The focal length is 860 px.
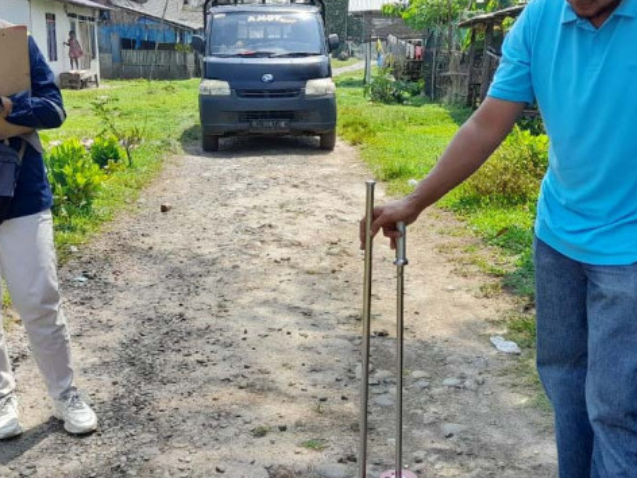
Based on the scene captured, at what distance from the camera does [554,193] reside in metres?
2.44

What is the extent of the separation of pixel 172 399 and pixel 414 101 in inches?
684

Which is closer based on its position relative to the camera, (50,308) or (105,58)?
(50,308)

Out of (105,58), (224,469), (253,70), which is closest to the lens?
(224,469)

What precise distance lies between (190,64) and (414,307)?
33.8 metres

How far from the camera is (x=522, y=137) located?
29.7ft

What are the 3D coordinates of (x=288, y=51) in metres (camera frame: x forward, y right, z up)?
(12.08, -0.42, 2.60)

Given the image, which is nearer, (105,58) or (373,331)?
(373,331)

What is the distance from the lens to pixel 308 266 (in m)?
6.39

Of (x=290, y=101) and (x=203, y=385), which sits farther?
(x=290, y=101)

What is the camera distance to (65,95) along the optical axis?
24.0 meters

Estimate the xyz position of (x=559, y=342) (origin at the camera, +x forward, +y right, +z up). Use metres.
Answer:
(2.52, 0.71, -0.30)

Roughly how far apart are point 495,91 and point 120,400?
8.00 ft

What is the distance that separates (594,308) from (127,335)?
3.21m

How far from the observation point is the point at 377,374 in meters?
4.36

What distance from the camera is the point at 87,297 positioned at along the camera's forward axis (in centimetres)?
559

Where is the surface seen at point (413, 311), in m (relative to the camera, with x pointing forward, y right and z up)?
(5.41, 0.60, -0.45)

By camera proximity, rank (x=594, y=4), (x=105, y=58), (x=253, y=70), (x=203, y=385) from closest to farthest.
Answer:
(x=594, y=4) < (x=203, y=385) < (x=253, y=70) < (x=105, y=58)

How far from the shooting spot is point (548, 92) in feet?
7.60

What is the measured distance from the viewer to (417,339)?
488 centimetres

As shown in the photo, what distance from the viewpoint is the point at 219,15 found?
12.5m

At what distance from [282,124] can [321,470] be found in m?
8.75

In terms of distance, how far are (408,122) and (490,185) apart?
7250 mm
